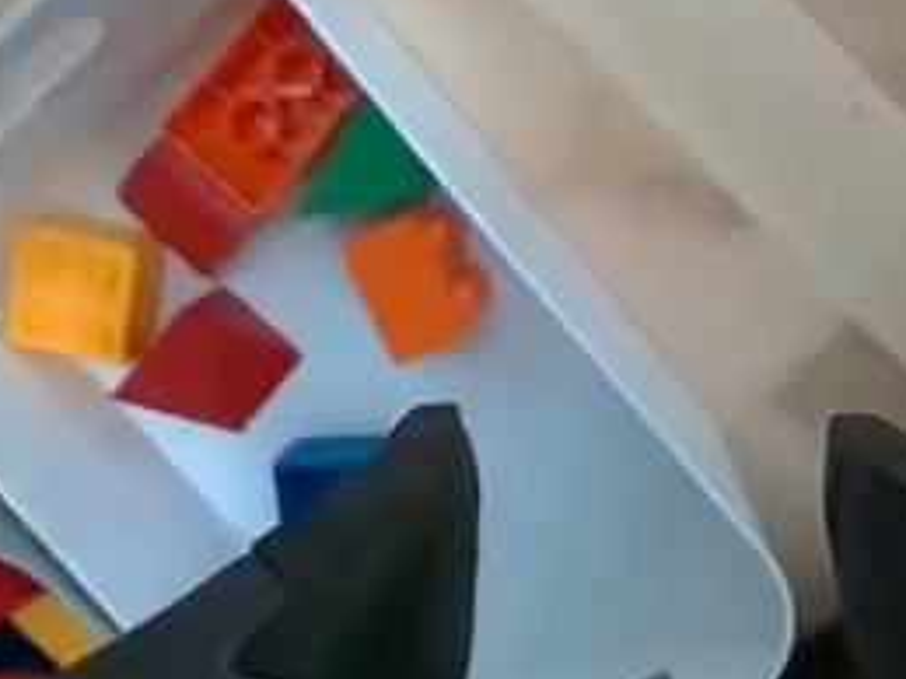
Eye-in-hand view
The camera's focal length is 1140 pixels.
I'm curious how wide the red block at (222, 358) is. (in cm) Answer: Just about 3.1 cm.
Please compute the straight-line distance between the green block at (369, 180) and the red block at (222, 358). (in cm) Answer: They're about 7.1 cm apart.
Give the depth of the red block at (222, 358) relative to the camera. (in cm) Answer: Around 30.1 cm.
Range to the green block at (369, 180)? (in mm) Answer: Roughly 268 mm from the viewpoint.
